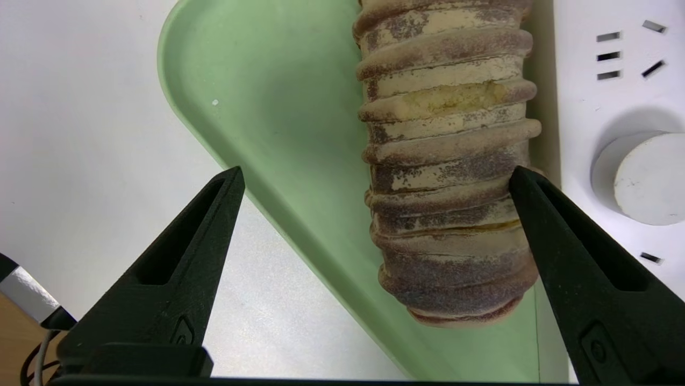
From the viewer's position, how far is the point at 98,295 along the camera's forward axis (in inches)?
7.82

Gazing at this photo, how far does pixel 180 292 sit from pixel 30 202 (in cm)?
17.8

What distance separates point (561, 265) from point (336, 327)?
0.131 m

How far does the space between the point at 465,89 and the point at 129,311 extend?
114mm

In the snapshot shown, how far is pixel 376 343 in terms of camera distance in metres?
0.188

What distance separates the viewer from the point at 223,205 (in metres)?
0.103

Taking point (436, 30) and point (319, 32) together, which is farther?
point (319, 32)

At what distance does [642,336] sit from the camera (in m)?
0.061

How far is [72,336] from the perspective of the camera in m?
0.062

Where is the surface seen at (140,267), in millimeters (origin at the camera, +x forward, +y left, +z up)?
(77, 45, -17)

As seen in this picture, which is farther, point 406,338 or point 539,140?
point 406,338

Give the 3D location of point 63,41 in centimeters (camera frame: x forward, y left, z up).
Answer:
(16.8, 13.5, 7.3)

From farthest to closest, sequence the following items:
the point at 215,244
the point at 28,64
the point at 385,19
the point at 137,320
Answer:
the point at 28,64, the point at 385,19, the point at 215,244, the point at 137,320

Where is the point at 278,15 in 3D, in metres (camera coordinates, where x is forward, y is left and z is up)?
(0.156, 0.029, 0.079)

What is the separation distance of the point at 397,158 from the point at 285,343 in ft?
0.424

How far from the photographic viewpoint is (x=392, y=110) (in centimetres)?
12.3

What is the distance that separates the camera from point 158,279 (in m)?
0.080

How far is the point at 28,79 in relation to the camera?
6.85 inches

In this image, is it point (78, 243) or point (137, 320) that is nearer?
point (137, 320)

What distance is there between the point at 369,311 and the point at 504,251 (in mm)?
82

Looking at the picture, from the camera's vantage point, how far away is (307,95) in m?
0.162

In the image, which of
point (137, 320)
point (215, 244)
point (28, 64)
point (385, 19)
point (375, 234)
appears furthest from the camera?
point (28, 64)

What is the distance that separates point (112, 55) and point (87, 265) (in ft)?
0.377
